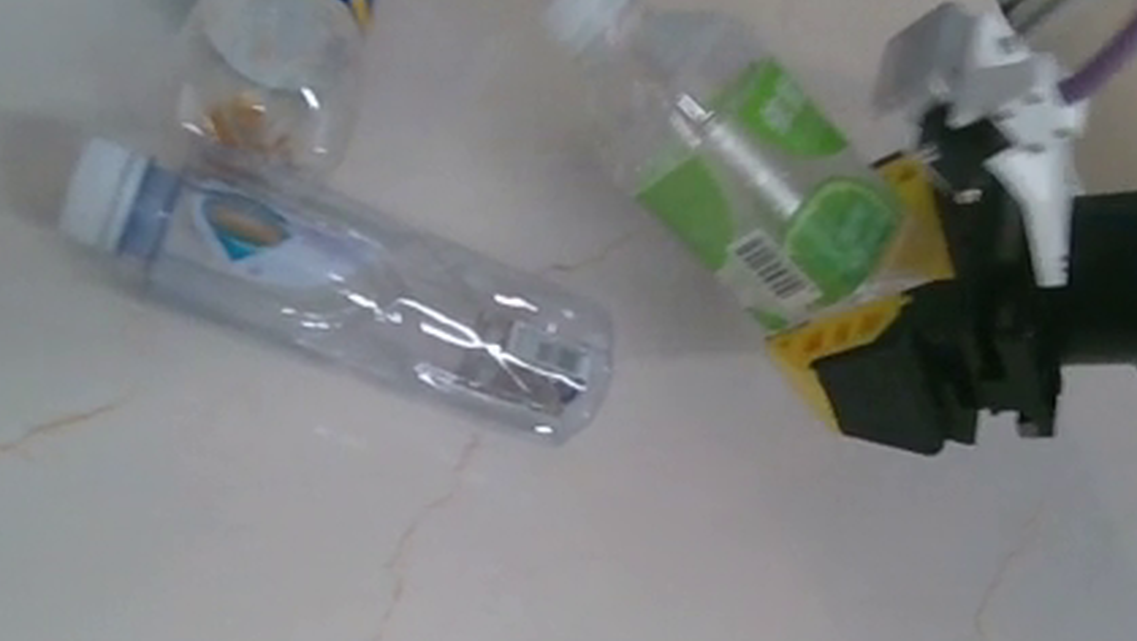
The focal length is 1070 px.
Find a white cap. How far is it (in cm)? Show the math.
Pixel: (109, 169)
Endpoints: (86, 242), (119, 144)
Size in pixels = sqrt((119 - 86)**2 + (242 - 144)**2) = 103 px
Real size ~ 3.1 cm
Depth = focal length * real size / size in pixels = 1070 * 3.1 / 103 = 32.2 cm
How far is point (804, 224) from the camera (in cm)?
35.5
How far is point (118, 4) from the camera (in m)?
0.39
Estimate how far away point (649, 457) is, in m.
0.44
